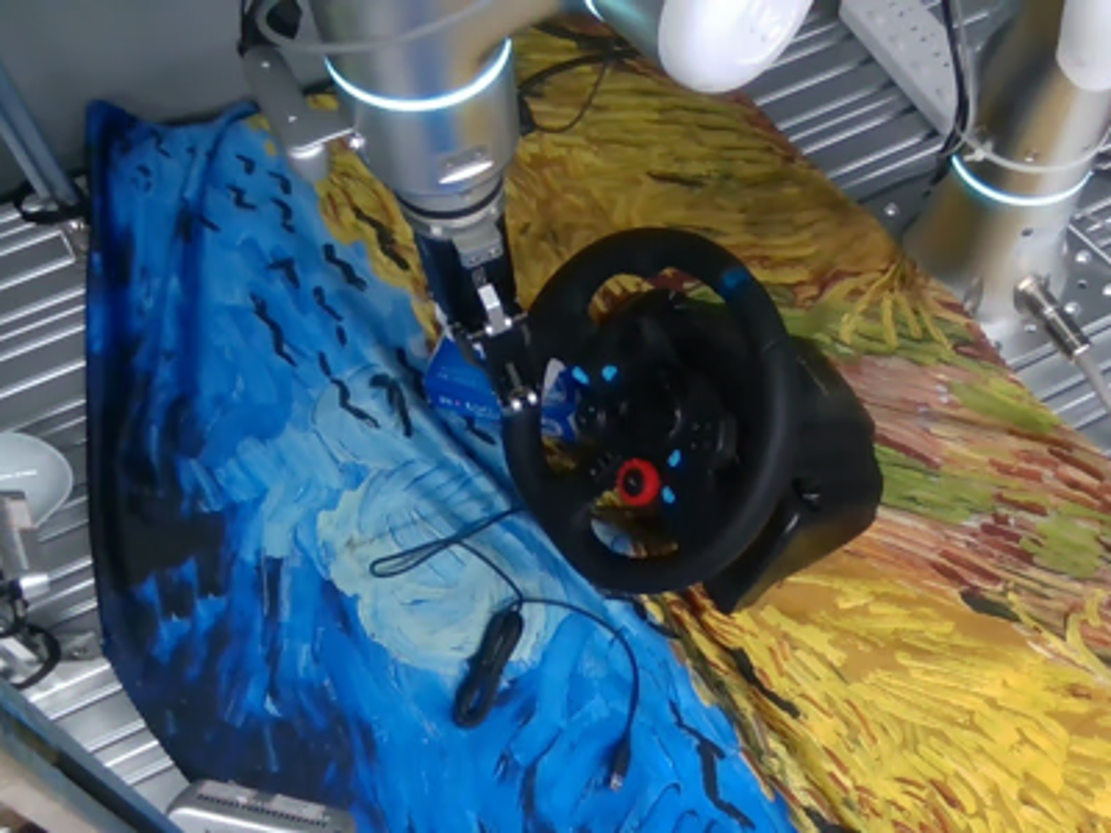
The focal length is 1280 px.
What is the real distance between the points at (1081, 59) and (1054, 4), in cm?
5.0
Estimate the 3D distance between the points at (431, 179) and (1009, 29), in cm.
48.8
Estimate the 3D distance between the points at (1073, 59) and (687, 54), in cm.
43.0
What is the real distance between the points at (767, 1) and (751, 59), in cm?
3.3
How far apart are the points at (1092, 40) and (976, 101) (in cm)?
13.5
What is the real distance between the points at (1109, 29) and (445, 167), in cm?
48.8
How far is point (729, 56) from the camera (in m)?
0.63
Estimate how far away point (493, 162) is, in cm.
73.5
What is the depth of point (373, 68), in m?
0.65
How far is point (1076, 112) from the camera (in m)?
0.98
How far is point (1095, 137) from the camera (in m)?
1.02
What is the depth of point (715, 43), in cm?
61.6
